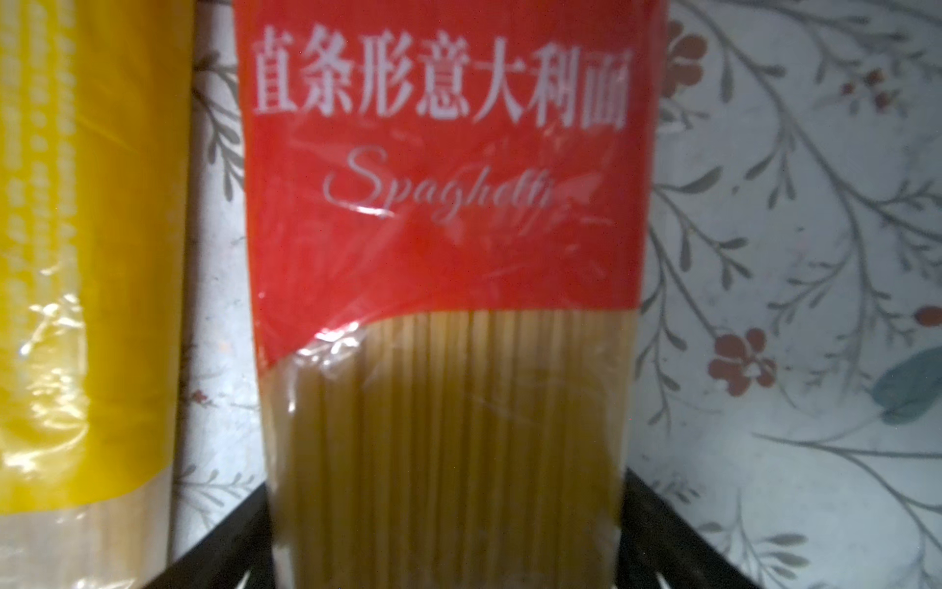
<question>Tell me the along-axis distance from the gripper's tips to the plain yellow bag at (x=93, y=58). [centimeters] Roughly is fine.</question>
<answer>Close to 1 centimeter.</answer>
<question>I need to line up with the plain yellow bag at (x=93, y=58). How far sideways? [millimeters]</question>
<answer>For the plain yellow bag at (x=93, y=58): 64 millimeters to the left.</answer>
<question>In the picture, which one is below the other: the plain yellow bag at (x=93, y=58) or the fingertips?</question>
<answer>In the picture, the fingertips are below the plain yellow bag at (x=93, y=58).</answer>
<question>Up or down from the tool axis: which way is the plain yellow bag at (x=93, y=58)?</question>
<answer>To aim directly at the plain yellow bag at (x=93, y=58), the end effector must shift, in its own frame, up.</answer>
